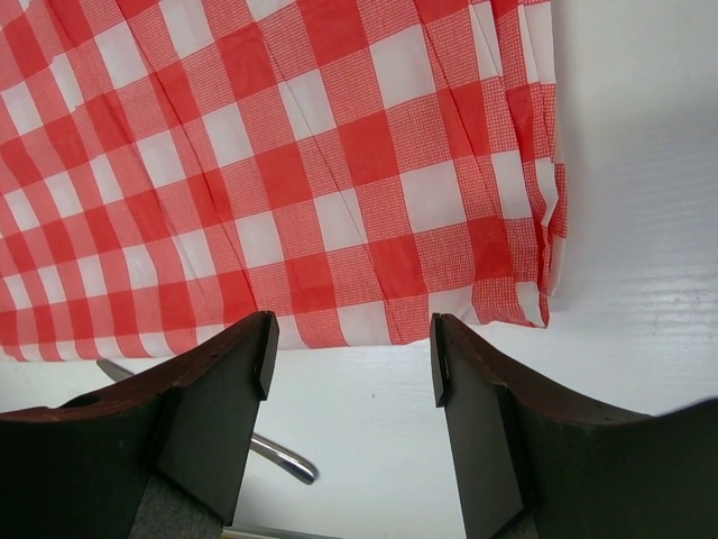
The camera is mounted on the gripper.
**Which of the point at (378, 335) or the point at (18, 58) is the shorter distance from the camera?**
the point at (378, 335)

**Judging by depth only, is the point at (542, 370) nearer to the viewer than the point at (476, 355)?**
no

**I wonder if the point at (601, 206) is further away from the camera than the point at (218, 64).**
no

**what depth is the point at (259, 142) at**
25.4 cm

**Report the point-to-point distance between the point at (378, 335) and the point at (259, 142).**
13.0 cm

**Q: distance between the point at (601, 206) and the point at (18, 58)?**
37.6 cm

